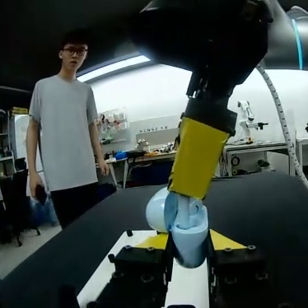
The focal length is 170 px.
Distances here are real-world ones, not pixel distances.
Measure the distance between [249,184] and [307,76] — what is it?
3.696m

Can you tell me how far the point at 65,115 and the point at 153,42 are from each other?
911 mm

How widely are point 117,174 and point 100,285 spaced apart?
10.081 feet

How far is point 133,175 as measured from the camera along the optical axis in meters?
2.865

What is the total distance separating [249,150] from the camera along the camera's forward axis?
1963mm

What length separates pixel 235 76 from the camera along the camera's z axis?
0.412ft

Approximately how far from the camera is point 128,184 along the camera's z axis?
2.924 m

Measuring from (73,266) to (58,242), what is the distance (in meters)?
0.120

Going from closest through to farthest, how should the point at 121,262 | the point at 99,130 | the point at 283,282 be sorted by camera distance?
the point at 121,262 < the point at 283,282 < the point at 99,130

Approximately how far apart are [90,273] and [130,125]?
10.459 ft

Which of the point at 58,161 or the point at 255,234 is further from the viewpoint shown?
the point at 58,161

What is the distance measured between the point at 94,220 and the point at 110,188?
2.661m

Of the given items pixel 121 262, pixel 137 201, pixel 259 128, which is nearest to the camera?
pixel 121 262

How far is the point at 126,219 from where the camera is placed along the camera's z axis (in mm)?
404

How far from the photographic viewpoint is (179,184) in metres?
0.086

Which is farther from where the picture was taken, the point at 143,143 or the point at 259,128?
the point at 143,143

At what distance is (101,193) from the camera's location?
285.0 cm

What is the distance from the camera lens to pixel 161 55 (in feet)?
0.448

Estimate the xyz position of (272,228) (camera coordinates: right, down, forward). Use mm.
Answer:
(201, 130, 229)

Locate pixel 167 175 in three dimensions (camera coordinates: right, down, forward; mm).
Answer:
(222, 360, 2858)

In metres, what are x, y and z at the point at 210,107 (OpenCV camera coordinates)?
(0.026, -0.023, 0.079)

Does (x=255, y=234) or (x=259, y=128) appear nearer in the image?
(x=255, y=234)

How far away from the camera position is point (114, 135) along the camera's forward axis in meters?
3.372
